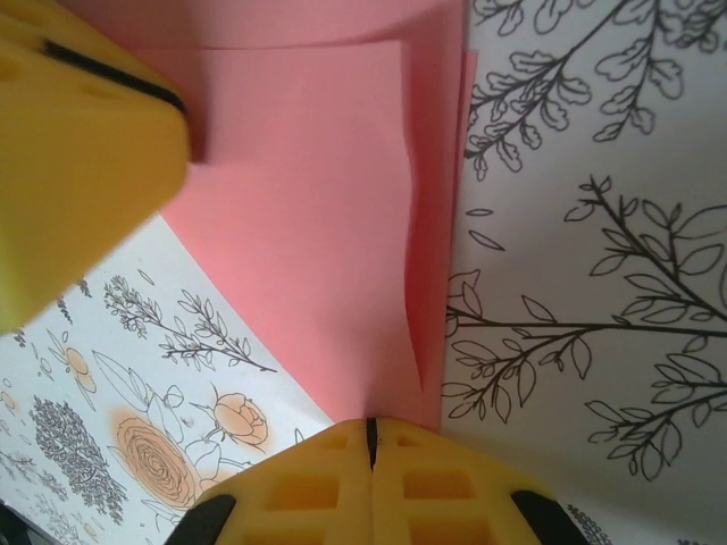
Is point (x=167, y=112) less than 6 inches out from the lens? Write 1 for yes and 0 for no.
1
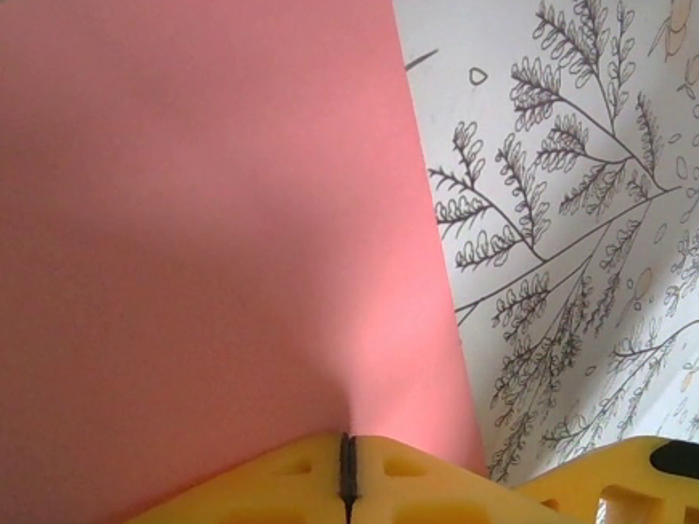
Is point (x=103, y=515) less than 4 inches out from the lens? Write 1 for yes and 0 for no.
1
